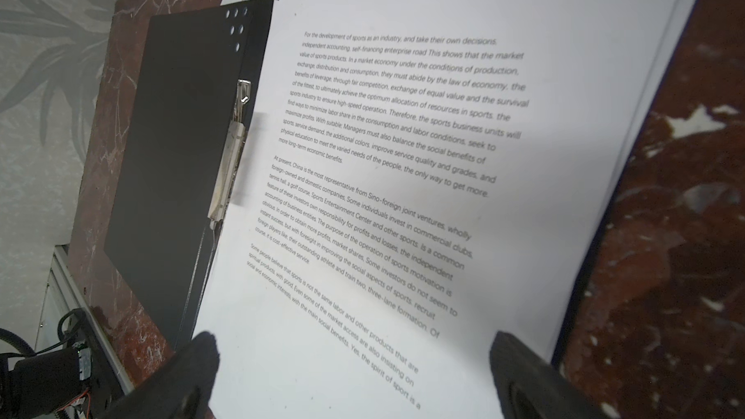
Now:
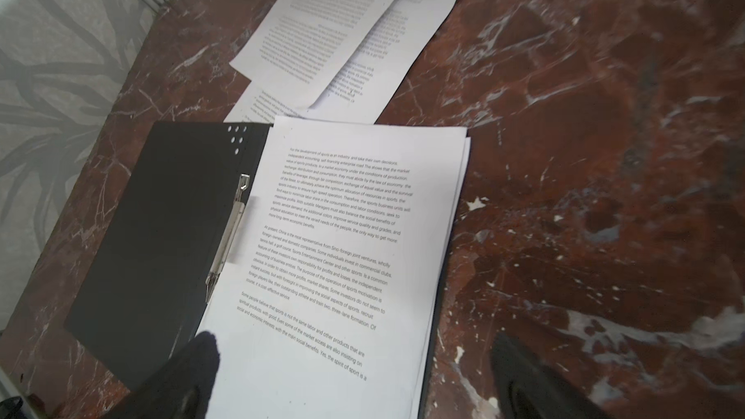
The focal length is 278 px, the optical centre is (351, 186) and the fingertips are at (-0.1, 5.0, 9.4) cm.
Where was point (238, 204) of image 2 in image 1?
[235, 125]
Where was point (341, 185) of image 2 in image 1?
[385, 90]
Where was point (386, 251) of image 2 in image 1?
[465, 211]
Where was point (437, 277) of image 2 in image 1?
[575, 275]
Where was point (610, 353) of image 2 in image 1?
out of view
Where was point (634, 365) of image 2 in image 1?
out of view
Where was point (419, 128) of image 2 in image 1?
out of view
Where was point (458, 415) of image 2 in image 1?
out of view
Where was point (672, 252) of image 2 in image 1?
out of view
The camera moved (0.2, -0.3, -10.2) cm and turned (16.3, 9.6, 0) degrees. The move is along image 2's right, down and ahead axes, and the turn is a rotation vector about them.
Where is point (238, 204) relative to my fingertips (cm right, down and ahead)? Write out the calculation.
Match in image 1: (235, 125)
Lens distortion: small
With the camera's turn undone = (235, 125) rotated by (-16.3, -9.6, 0) degrees = (179, 203)
Disparity in x = 179 - 238 = -59 px
Pixels from centre = 179 - 351 = -172 px
Depth = (focal length * move right - pixels from centre * move ahead) / disparity = (278 * 0.2 - (-172) * (-10.2)) / (-59) = (55.6 - 1754.4) / (-59) = -1698.8 / (-59) = 28.8 cm
Right of the camera: about -11.8 cm
Down from the camera: about 1.7 cm
Offset = (right, down, depth) - fingertips = (-11.8, 1.7, 28.8) - (-0.1, 5.0, 9.4) = (-11.7, -3.3, 19.4) cm
Is that point where the fingertips would close? no
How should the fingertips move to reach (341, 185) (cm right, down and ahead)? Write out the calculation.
Match in image 1: (385, 90)
Lens distortion: small, but non-square pixels can throw off triangulation
Depth by eye: about 26.7 cm
Right of the camera = (x - centre x) * depth / focal length = (341 - 351) * 26.7 / 278 = -1.0 cm
Down from the camera = (y - centre y) * depth / focal length = (185 - 186) * 26.7 / 278 = -0.1 cm
Offset = (right, down, depth) - fingertips = (-1.0, -0.1, 26.7) - (-0.1, 5.0, 9.4) = (-0.9, -5.1, 17.3) cm
Is that point where the fingertips would close? no
